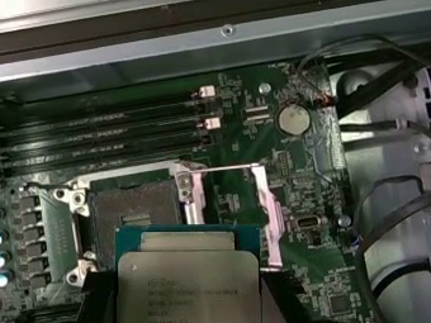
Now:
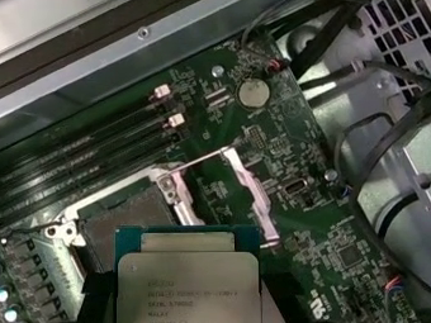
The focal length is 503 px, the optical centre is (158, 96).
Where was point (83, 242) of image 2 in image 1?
[87, 213]
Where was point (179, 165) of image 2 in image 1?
[201, 167]
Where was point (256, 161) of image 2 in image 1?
[276, 186]
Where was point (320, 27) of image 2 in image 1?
[375, 75]
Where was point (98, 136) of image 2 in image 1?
[132, 116]
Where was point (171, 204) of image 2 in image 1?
[183, 202]
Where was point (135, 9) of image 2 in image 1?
[226, 5]
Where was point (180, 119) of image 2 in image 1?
[217, 124]
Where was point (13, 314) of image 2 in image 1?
[0, 261]
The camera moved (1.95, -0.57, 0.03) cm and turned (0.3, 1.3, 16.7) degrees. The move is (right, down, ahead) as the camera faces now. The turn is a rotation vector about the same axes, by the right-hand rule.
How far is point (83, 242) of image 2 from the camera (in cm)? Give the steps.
Same point in image 1: (87, 213)
Lens distortion: small
With the camera's turn undone = (87, 213) rotated by (-0.3, -1.3, -16.7) degrees = (113, 233)
Disparity in x = 113 - 83 = 30 px
Pixels from centre = 113 - 158 = -45 px
Depth = (focal length * move right - pixels from centre * move ahead) / disparity = (503 * 1.95 - (-45) * 0.03) / 30 = (980.85 - (-1.35)) / 30 = 982.2 / 30 = 32.7 cm
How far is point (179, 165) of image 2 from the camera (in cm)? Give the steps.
Same point in image 1: (201, 167)
Lens distortion: small
With the camera's turn undone = (201, 167) rotated by (-0.3, -1.3, -16.7) degrees = (209, 156)
Disparity in x = 209 - 179 = 30 px
Pixels from centre = 209 - 158 = 51 px
Depth = (focal length * move right - pixels from centre * move ahead) / disparity = (503 * 1.95 - 51 * 0.03) / 30 = (980.85 - 1.53) / 30 = 979.32 / 30 = 32.6 cm
